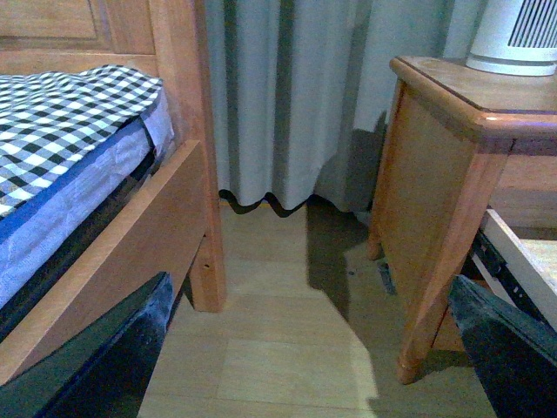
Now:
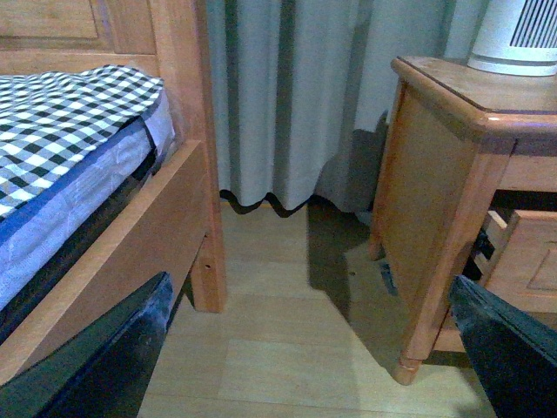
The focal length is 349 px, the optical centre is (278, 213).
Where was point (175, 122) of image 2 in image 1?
[174, 122]
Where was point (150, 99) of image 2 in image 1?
[149, 99]
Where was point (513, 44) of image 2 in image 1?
[511, 44]
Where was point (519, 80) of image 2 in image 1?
[517, 80]
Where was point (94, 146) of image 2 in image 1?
[93, 146]
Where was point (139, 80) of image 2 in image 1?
[138, 80]
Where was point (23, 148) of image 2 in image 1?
[23, 148]
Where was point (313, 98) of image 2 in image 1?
[312, 98]
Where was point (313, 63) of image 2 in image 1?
[312, 63]
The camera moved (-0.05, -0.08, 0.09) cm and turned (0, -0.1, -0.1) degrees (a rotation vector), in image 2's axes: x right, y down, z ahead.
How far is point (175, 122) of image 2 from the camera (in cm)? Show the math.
Same point in image 1: (174, 122)
Lens distortion: small
Without the rotation = (174, 122) rotated by (0, 0.1, 0.1) degrees = (175, 122)
Shift in x = 175 − 175 = 0 px, too small to triangulate
Estimated depth ≈ 49.9 cm
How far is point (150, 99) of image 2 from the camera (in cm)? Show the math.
Same point in image 1: (149, 99)
Lens distortion: small
Without the rotation = (149, 99) rotated by (0, 0.1, 0.1) degrees = (150, 99)
Shift in x = 150 − 150 = 0 px, too small to triangulate
Estimated depth ≈ 40.3 cm
